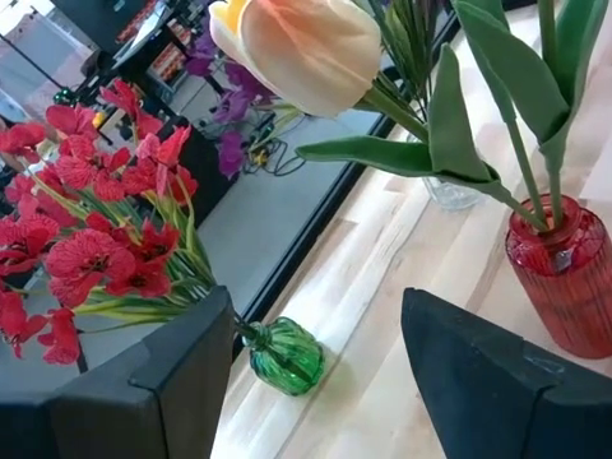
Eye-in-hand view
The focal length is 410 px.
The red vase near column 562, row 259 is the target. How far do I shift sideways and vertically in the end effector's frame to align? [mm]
Right: 145 millimetres, then down: 36 millimetres.
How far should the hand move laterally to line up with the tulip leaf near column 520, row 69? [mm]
Right: 77 millimetres.
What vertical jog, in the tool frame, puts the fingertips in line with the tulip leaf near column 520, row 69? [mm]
Up: 61 millimetres.
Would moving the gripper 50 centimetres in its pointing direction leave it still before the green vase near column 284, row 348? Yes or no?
No.
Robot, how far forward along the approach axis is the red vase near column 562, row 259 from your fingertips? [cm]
Approx. 11.2 centimetres.
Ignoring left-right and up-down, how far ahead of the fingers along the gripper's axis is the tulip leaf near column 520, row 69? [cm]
Approx. 6.5 centimetres.
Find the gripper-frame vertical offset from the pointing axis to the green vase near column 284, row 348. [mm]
Down: 192 millimetres.
